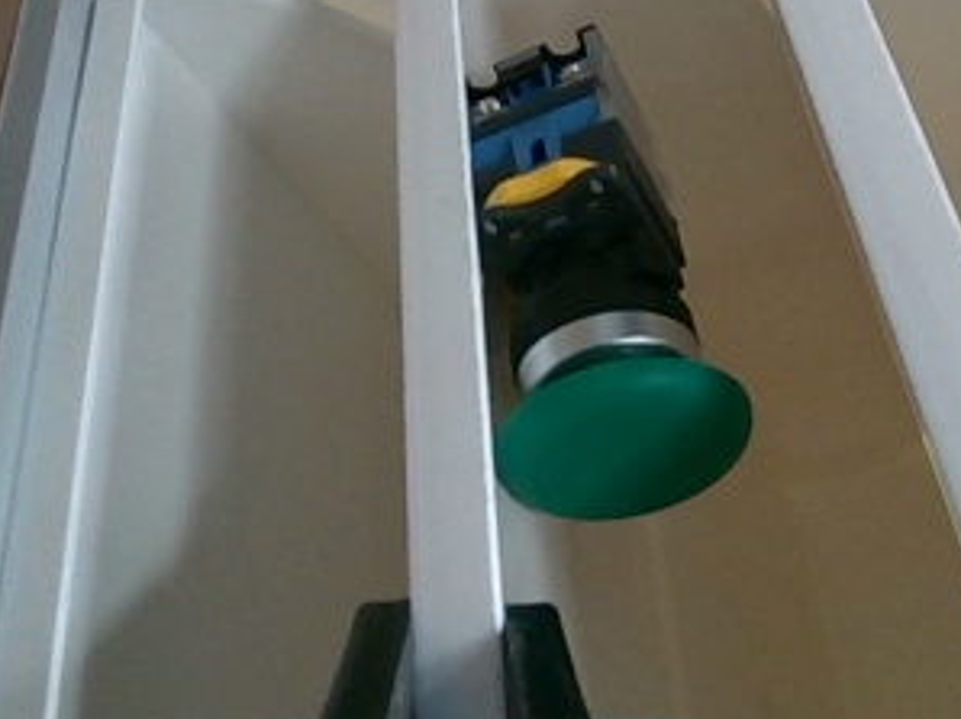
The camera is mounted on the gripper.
Is the green button's width under 20 millimetres? Yes or no?
Answer: no
Depth of the green button from the viewer, in millimeters?
Answer: 175 millimetres
